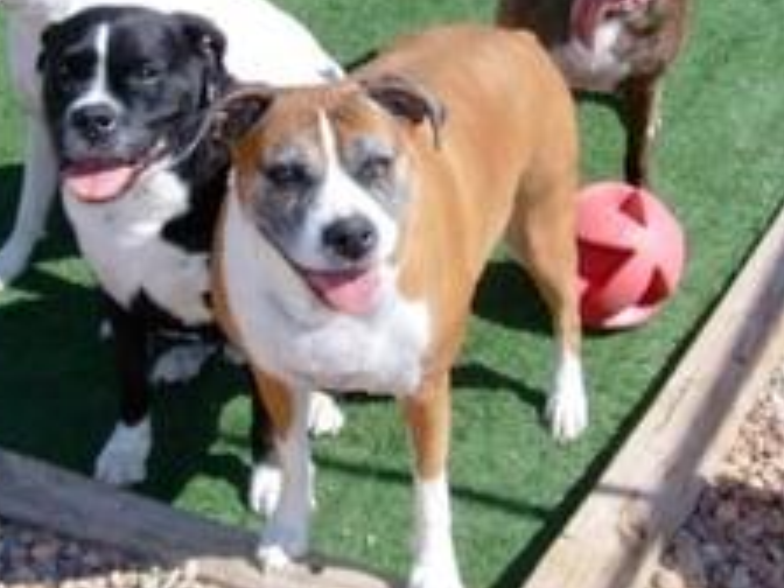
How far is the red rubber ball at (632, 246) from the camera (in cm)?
394.5
